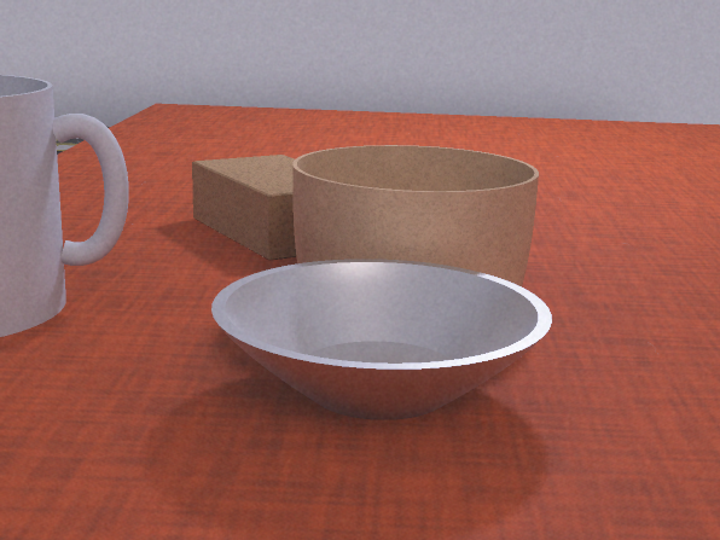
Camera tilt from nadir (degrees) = 73
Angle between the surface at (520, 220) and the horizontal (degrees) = 89
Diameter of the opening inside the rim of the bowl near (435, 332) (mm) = 106
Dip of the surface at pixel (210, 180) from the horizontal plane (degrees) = 90
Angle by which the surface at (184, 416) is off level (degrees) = 0
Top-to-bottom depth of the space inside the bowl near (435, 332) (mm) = 24
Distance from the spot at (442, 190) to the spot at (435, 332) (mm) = 141
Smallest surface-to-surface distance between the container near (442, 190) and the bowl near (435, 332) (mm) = 7
